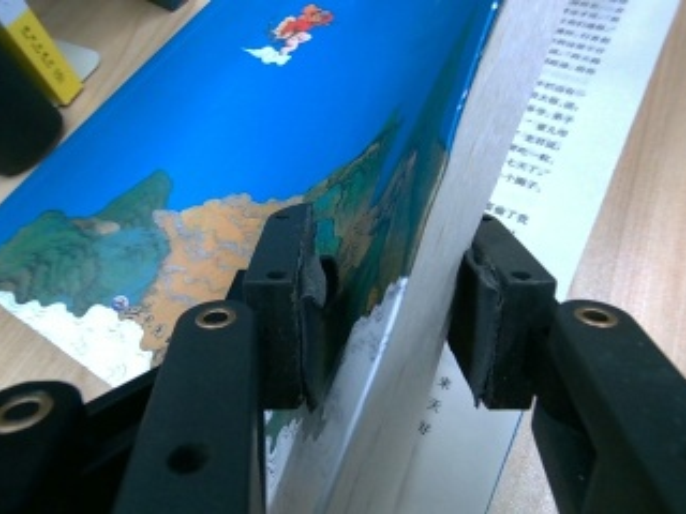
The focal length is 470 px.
shallower of the spot at pixel [67, 457] and the spot at pixel [271, 56]	the spot at pixel [67, 457]
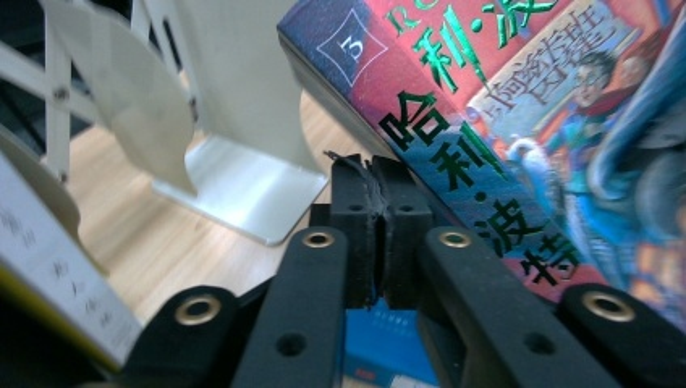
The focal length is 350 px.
shallower of the spot at pixel [175, 283] and the spot at pixel [169, 101]	the spot at pixel [169, 101]
